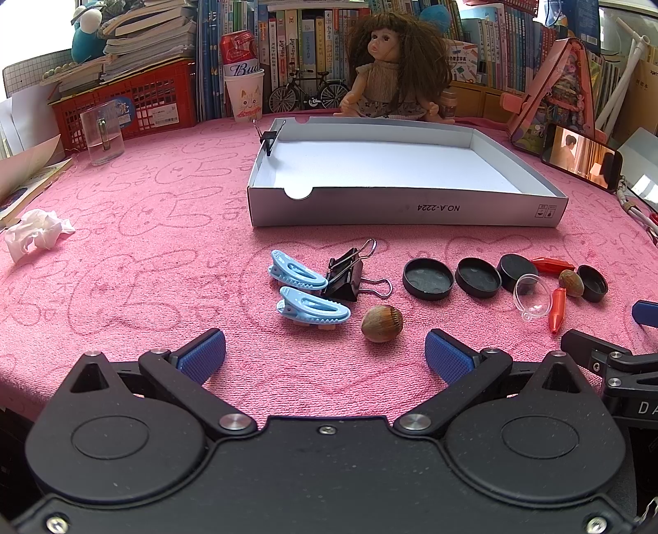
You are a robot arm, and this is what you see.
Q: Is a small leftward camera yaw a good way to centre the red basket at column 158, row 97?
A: yes
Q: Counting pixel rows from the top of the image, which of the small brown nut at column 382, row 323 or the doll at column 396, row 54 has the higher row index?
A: the small brown nut
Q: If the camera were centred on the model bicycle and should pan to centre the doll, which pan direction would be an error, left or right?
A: left
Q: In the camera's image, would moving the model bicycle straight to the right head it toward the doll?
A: yes
